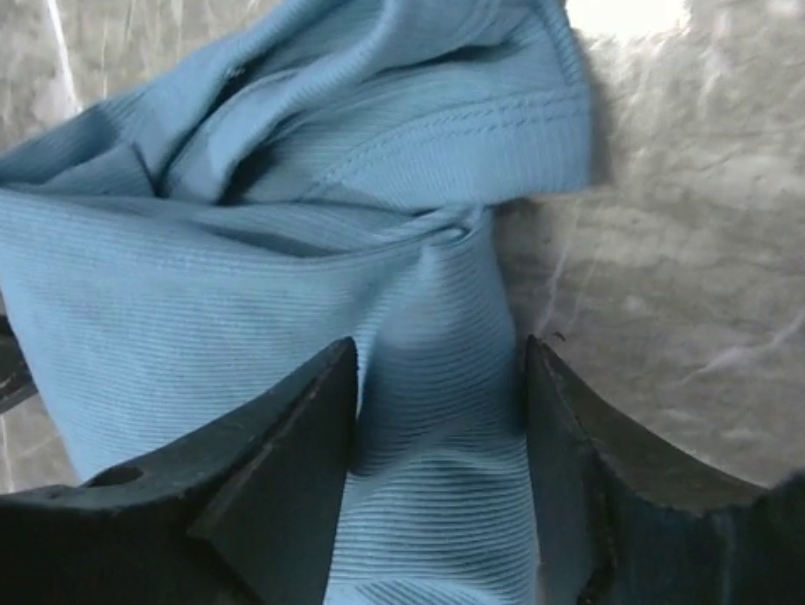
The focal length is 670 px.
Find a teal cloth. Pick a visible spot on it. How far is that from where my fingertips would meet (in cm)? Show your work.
Where the fingertips would meet: pixel (437, 356), depth ~ 14.9 cm
Teal cloth: pixel (287, 196), depth ~ 15.7 cm
Forward = object depth - fingertip depth = 15.7 - 14.9 = 0.8 cm
Right of the fingertips ~ -3.6 cm
Down from the fingertips ~ -3.7 cm
Total distance = sqrt(forward**2 + right**2 + down**2) = sqrt(0.8**2 + (-3.6)**2 + (-3.7)**2) = 5.2 cm
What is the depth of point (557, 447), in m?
0.096
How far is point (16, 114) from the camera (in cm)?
21.4
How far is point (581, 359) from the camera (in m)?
0.146
